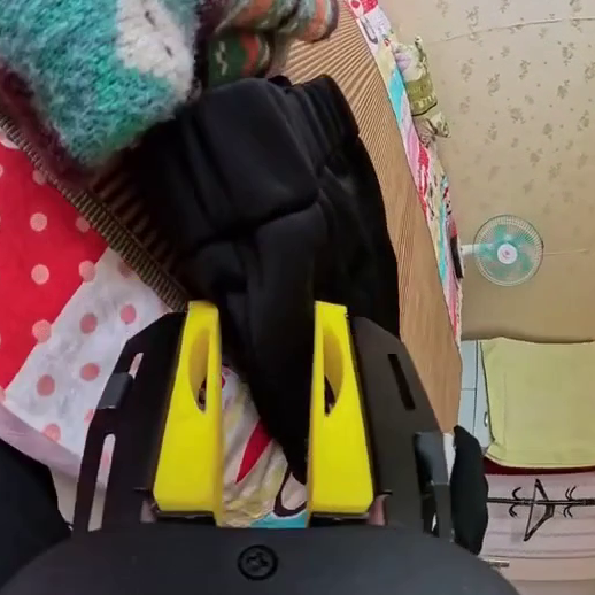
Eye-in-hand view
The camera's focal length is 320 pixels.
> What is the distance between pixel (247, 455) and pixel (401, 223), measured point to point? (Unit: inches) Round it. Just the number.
28
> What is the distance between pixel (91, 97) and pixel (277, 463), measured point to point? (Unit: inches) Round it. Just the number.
11
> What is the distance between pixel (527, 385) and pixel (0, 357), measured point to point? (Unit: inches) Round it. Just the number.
117
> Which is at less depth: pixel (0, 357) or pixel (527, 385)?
pixel (0, 357)
